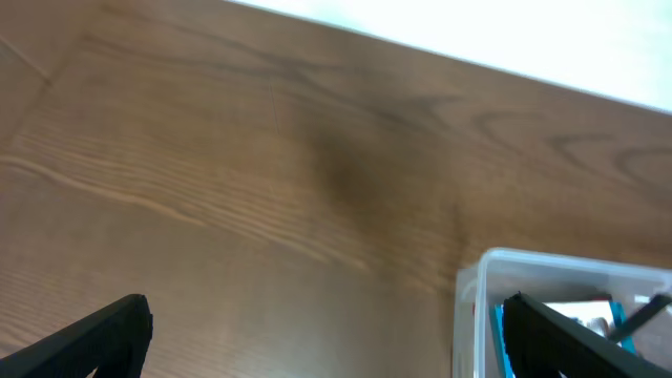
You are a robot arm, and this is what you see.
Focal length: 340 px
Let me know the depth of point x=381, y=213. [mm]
444 mm
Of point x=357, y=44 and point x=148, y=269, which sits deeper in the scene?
point x=357, y=44
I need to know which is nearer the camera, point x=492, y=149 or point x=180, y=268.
point x=180, y=268
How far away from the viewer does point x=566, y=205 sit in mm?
461 mm
